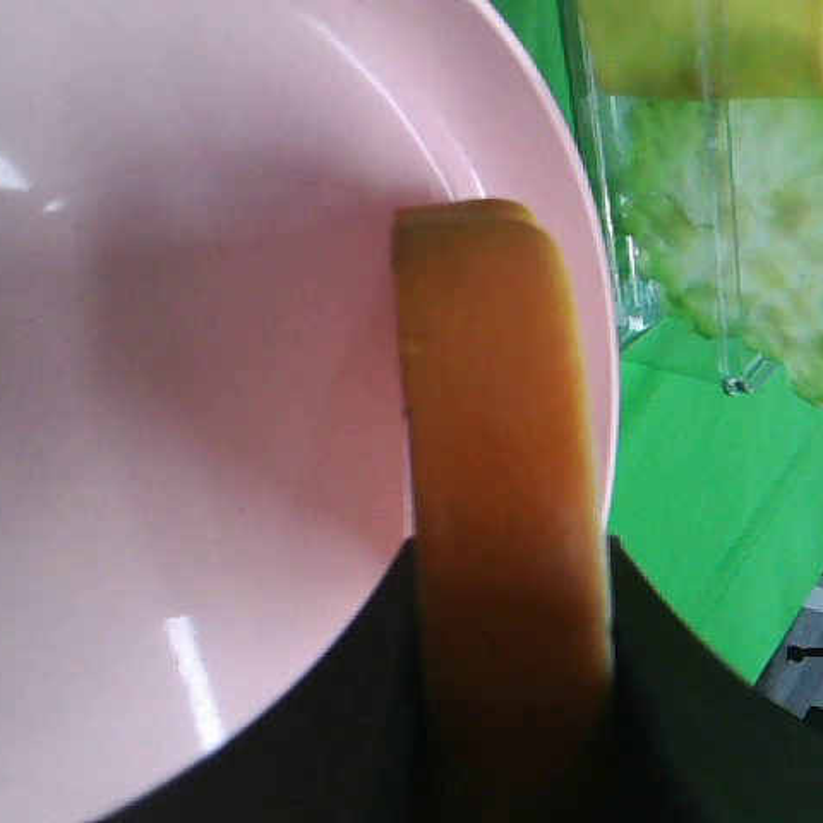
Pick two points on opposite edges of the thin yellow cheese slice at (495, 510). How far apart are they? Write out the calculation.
Physical size ≈ 1.8 cm
Edges: (415, 517), (595, 503)
Size in pixels = √((595 - 415)² + (517 - 503)²) = 181 px
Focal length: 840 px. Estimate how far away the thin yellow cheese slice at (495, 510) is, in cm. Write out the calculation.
Depth = focal length · physical size / size in pixels = 840 · 1.8 / 181 = 8.4 cm
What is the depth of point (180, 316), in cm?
15.4
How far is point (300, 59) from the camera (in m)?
0.159
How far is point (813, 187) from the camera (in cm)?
21.7
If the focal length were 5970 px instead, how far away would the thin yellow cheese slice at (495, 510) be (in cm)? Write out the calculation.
Depth = focal length · physical size / size in pixels = 5970 · 1.8 / 181 = 59.4 cm
